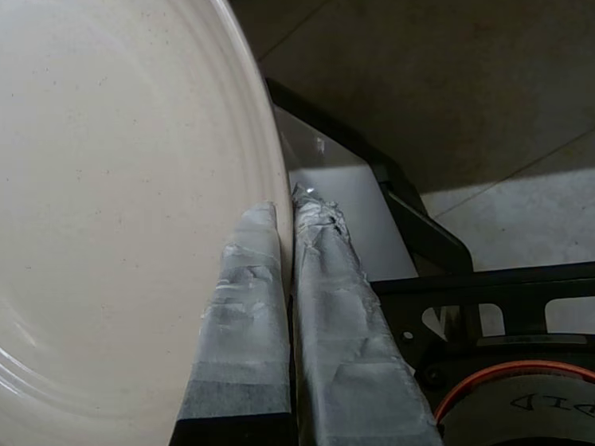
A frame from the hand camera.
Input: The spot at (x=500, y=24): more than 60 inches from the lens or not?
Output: No
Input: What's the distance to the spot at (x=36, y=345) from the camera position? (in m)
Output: 0.225
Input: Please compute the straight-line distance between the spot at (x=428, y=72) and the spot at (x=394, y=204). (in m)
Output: 0.243
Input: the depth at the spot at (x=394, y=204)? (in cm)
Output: 58.7
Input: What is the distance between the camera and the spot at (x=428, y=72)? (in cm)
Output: 72.6
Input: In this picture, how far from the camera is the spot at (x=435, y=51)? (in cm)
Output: 71.6
